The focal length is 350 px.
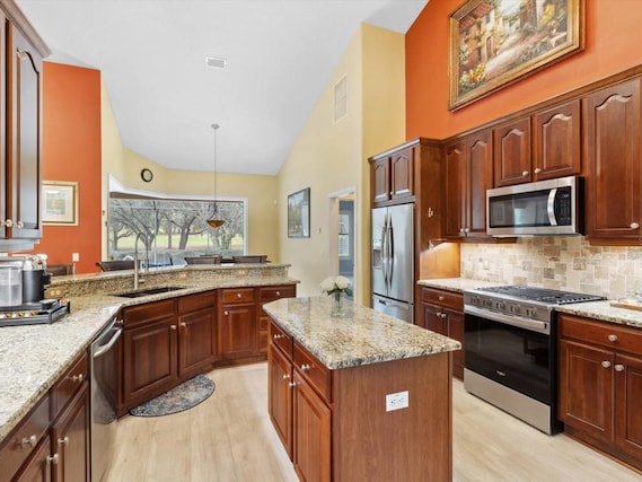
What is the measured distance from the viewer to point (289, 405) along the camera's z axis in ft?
6.60

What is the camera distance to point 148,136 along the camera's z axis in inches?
266

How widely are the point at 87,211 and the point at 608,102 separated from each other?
227 inches

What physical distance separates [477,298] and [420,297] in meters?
0.76

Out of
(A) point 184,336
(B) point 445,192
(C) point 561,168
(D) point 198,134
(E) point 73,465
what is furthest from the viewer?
(D) point 198,134

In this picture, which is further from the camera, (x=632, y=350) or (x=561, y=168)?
(x=561, y=168)

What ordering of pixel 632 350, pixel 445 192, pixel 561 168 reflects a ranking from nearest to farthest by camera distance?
pixel 632 350
pixel 561 168
pixel 445 192

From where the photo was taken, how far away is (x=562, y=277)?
3.02 m

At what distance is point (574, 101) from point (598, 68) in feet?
1.39

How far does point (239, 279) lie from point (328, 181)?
235 centimetres

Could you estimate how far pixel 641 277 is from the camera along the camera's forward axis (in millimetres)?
2498

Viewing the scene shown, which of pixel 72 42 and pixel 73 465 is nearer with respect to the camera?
pixel 73 465

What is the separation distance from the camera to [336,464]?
1479 mm

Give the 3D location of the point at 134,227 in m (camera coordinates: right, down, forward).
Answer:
(-4.35, -0.32, 8.21)

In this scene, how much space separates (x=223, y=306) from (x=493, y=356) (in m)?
2.56

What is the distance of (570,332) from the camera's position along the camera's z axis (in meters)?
2.37

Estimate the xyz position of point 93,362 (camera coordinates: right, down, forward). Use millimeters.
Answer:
(-1176, 628, 1813)

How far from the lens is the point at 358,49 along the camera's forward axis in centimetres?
458

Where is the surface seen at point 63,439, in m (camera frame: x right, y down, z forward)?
(-1.01, 0.78, 1.38)

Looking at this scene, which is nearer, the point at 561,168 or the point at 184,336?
the point at 561,168

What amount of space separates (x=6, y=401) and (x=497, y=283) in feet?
12.2

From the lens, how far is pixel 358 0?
13.3ft

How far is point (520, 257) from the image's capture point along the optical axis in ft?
11.1
